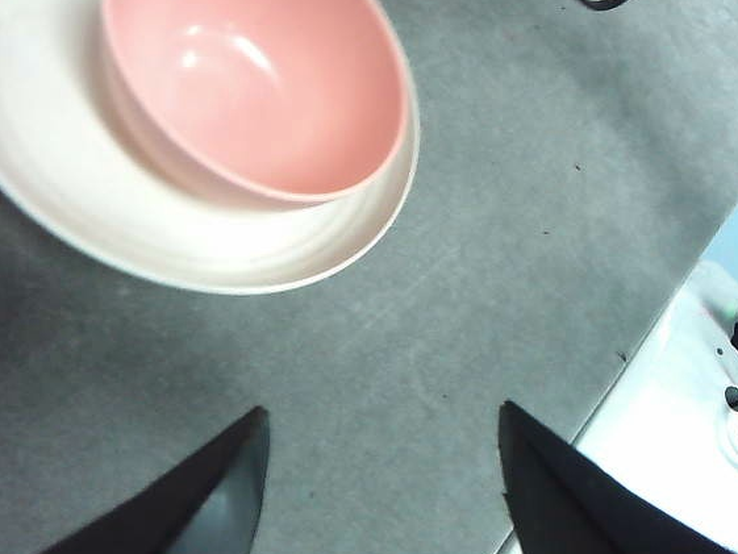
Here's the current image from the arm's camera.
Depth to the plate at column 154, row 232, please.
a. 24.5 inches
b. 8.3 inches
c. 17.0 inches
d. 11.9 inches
d.
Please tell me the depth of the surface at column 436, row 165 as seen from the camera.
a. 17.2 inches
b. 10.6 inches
a.
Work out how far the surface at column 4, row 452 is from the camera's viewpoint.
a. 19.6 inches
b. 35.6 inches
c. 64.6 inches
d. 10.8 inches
d.
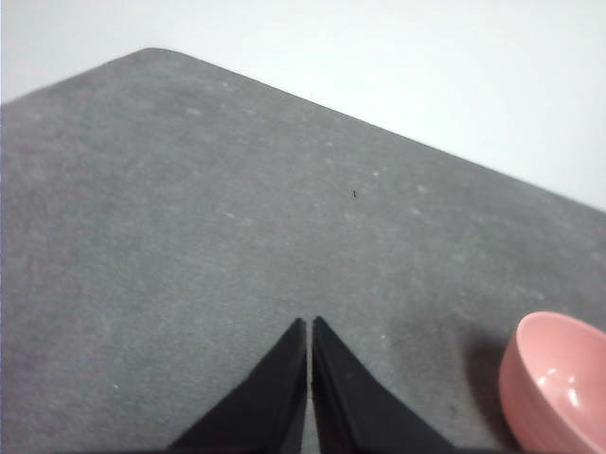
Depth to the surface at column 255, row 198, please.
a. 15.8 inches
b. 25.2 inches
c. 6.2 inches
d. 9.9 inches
a.
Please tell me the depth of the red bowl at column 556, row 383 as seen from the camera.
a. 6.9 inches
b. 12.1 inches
b.
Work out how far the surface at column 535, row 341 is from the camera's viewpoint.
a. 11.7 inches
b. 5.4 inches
a.
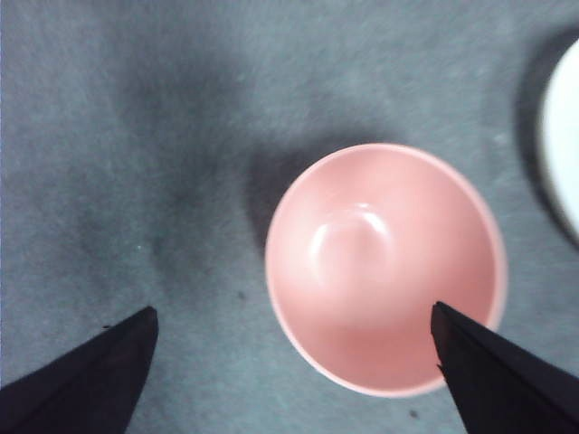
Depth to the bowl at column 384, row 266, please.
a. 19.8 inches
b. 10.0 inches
b.
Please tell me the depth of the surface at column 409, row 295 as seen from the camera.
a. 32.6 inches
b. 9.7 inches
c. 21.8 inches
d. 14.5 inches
b.
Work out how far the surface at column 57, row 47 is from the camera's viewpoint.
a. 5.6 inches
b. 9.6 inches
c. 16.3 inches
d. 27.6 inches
b.
